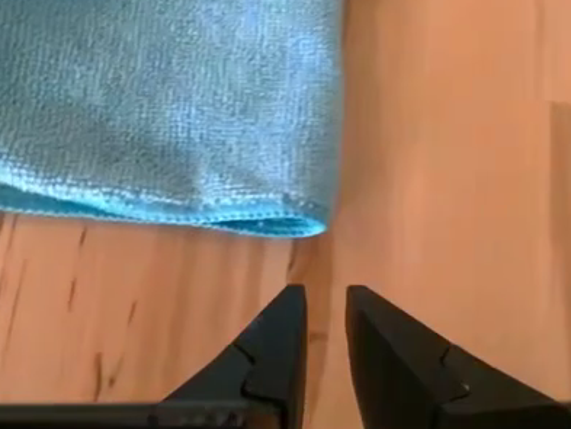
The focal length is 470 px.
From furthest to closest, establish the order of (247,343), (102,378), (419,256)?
(419,256) → (102,378) → (247,343)

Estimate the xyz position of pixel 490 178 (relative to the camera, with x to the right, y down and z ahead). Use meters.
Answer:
(0.075, -0.013, 0.172)

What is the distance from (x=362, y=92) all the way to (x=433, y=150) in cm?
3.3

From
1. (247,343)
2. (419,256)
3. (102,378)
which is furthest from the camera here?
(419,256)

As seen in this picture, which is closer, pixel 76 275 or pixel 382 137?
pixel 76 275

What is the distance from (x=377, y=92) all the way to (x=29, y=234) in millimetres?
126

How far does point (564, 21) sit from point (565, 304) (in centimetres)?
11.8

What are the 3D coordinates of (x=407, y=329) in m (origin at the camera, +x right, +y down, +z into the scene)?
(0.021, 0.020, 0.080)

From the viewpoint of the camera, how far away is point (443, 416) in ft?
0.184

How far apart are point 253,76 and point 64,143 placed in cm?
6.4

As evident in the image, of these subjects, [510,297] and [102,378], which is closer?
[102,378]

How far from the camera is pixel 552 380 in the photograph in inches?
6.24

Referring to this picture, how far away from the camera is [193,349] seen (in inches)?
5.64

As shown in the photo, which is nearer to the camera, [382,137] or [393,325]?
[393,325]

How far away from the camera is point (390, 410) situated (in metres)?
0.075

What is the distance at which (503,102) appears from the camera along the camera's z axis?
0.181 m

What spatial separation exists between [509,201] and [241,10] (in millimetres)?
118

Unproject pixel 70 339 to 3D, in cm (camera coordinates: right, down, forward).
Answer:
(-6.4, 3.7, 13.9)

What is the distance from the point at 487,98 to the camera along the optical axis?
0.180 meters

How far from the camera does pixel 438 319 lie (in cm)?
15.7

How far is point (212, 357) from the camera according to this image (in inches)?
5.65

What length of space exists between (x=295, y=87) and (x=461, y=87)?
0.067m

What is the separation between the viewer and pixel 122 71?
0.155m
